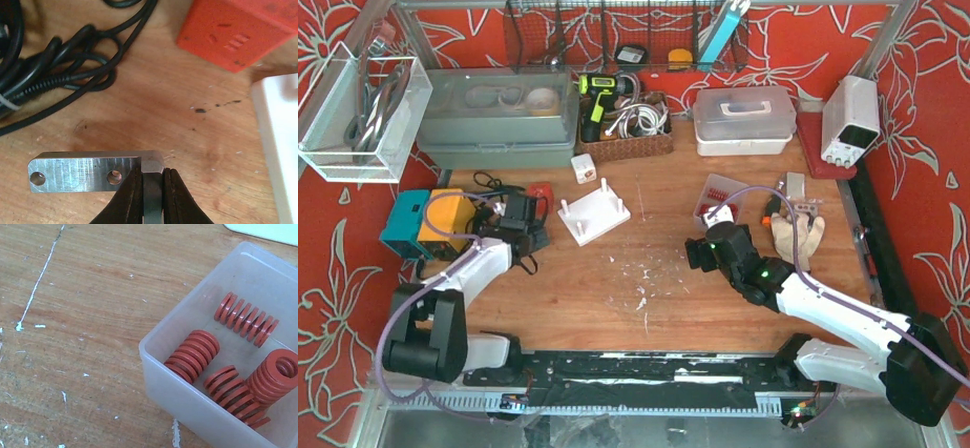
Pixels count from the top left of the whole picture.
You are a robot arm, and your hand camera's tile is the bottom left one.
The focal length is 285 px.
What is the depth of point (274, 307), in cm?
25.2
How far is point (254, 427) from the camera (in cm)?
20.5
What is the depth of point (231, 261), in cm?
23.0
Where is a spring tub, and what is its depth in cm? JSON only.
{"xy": [251, 349], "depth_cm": 26.7}
